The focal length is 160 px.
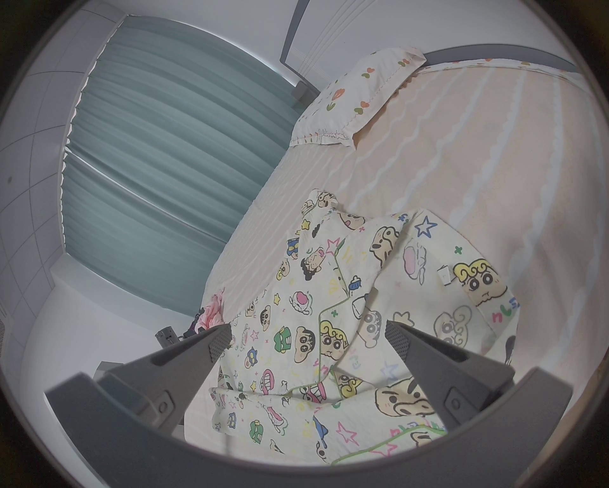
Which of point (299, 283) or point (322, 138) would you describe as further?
point (322, 138)

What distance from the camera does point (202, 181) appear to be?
52.16 inches

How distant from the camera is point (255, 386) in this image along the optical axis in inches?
9.81

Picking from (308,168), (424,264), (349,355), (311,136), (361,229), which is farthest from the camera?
(311,136)

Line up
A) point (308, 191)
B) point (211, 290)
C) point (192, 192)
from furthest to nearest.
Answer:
point (192, 192), point (211, 290), point (308, 191)

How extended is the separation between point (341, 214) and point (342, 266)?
3.14 inches

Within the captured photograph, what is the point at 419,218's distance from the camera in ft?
0.52

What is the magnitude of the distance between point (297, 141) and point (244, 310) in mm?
864

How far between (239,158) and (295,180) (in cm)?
104.1

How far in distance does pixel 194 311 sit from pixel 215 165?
2.09 meters

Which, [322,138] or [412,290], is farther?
[322,138]

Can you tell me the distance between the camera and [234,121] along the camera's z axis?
3.724 ft

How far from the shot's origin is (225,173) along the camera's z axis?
1.35m

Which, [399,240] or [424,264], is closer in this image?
[424,264]

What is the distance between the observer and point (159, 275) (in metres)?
1.64

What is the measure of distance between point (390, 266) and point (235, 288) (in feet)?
1.98

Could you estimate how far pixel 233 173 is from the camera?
1371 mm

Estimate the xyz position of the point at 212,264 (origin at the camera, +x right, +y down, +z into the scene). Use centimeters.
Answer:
(-108.5, 24.2, 179.3)

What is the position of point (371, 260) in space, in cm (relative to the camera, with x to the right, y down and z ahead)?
(7.5, 1.8, 17.4)

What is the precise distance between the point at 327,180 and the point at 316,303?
0.970ft

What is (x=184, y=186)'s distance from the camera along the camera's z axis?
50.94 inches

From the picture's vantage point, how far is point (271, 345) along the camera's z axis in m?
0.28

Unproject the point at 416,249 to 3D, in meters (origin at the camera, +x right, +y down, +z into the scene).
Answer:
(0.117, 0.005, 0.150)
